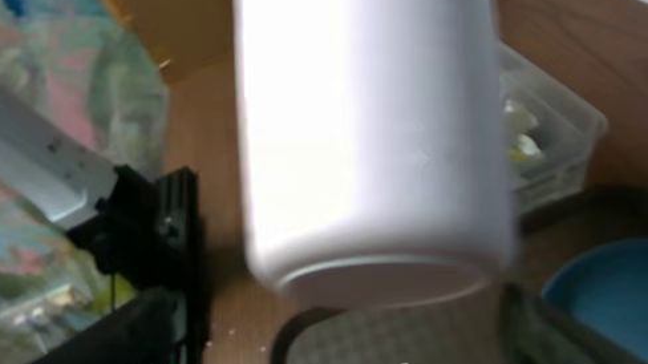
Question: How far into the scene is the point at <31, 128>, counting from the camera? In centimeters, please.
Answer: About 37.3 cm

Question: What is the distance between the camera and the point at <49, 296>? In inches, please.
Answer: About 50.8 in

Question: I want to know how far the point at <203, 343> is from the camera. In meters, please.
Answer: About 0.472 m

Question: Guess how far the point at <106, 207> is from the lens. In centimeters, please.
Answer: About 41.8 cm

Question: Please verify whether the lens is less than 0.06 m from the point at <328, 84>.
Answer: No

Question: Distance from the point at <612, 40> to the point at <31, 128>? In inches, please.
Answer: About 28.0 in

